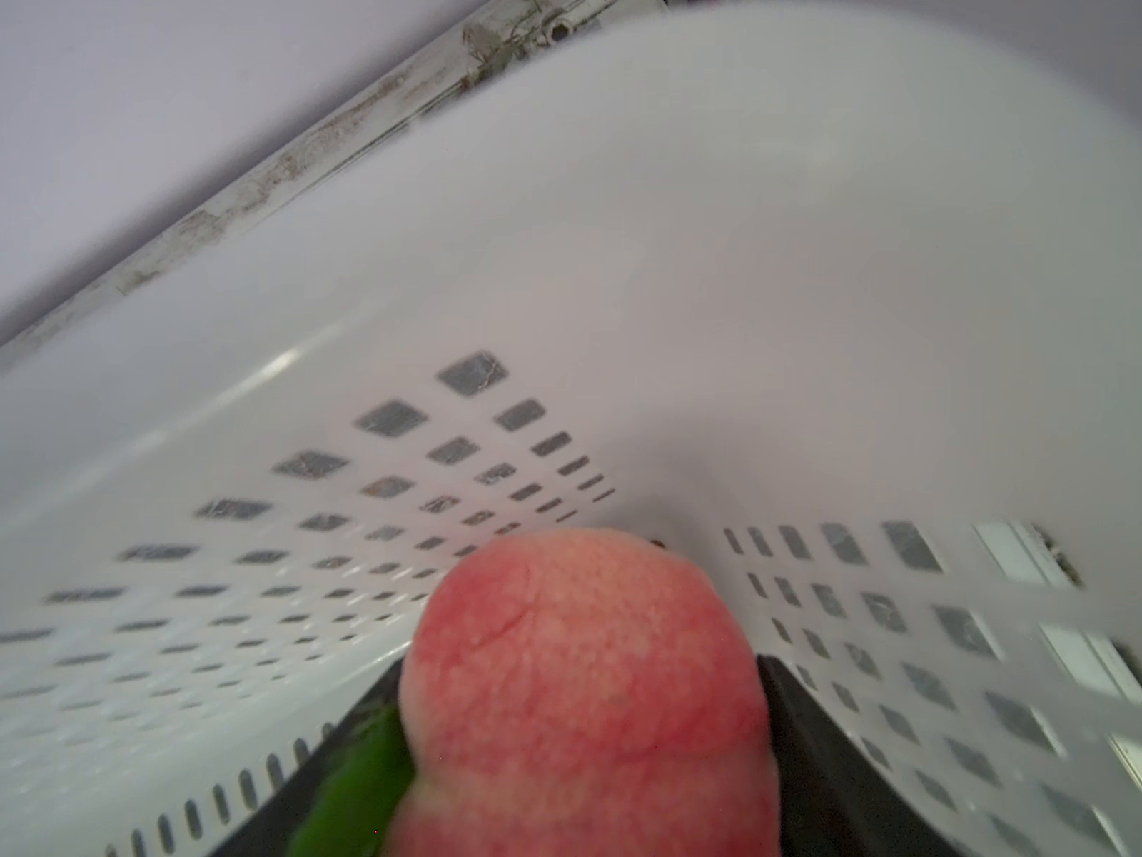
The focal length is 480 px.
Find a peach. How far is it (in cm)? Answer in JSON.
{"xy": [585, 709], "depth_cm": 6.6}
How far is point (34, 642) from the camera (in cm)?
6.2
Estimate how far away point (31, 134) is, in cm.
12.9
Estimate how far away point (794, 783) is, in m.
0.069
